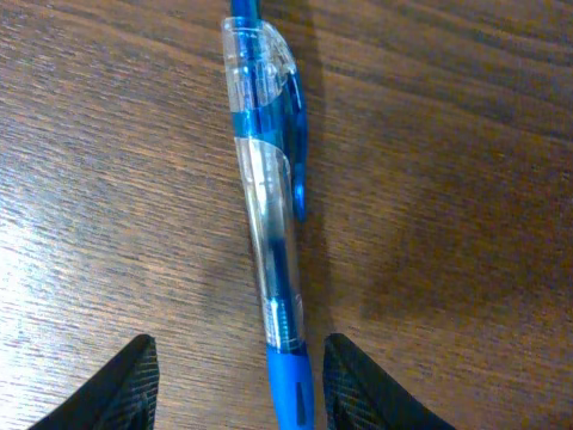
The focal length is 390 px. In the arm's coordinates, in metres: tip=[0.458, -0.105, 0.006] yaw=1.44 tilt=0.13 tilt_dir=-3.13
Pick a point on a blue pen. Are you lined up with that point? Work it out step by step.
Blue pen: at (266, 105)
Where the gripper would land: (243, 315)
Gap right in the image: about 0.004 m
Gap up in the image: about 0.059 m
Image right, in the arm's axes = (cos(yaw), sin(yaw)) = (cos(1.44), sin(1.44)) = (0.130, 0.991)
Image up, in the arm's axes = (-sin(yaw), cos(yaw)) = (-0.991, 0.130)
Move = gap right * image right + gap up * image up = 0.004 * (0.130, 0.991) + 0.059 * (-0.991, 0.130) = (-0.058, 0.012) m
New position = tip + move = (0.458, -0.105) + (-0.058, 0.012) = (0.400, -0.093) m
Distance to move = sqrt((-0.058)^2 + 0.012^2) = 0.059 m
Lined up (within 0.02 m)? 0.059 >= 0.02, so no
